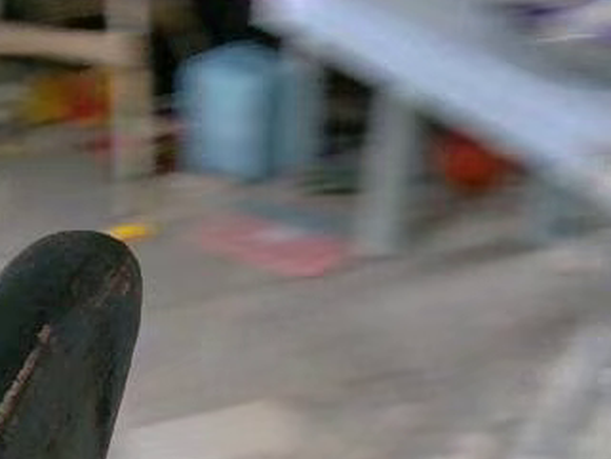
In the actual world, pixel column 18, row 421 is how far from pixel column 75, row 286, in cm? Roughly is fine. 2cm
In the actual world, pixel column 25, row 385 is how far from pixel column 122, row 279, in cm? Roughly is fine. 3cm
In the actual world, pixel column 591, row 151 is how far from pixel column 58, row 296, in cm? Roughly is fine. 41cm
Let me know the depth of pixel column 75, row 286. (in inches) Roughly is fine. 3in
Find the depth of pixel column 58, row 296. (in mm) 79mm
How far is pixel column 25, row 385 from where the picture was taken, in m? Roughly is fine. 0.07m
